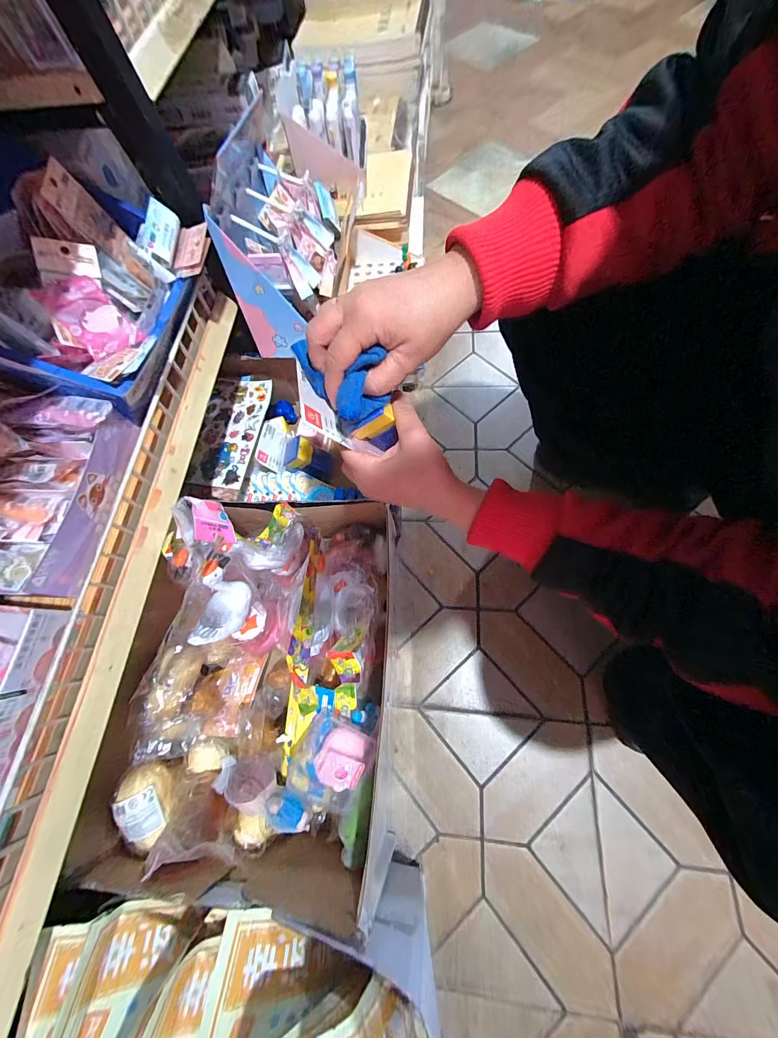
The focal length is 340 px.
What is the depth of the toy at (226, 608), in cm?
45.9
